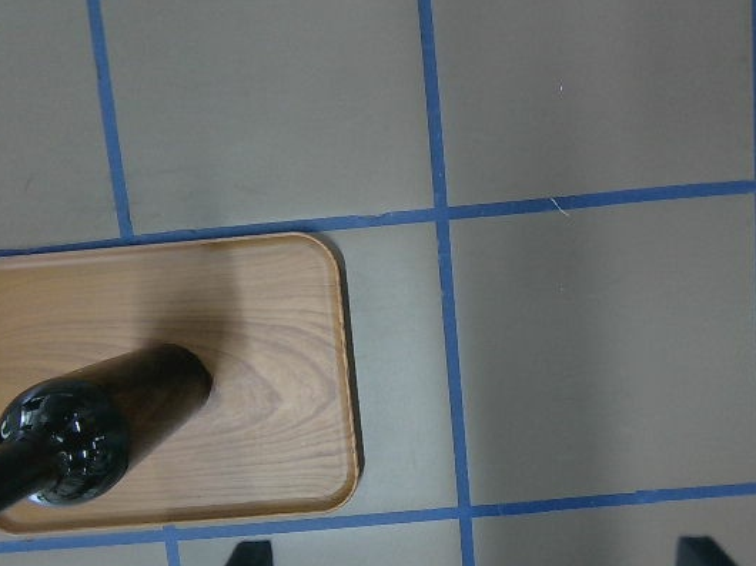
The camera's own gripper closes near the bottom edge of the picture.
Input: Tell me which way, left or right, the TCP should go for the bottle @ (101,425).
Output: left
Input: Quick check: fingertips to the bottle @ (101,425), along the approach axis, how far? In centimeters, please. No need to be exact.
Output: about 20 cm
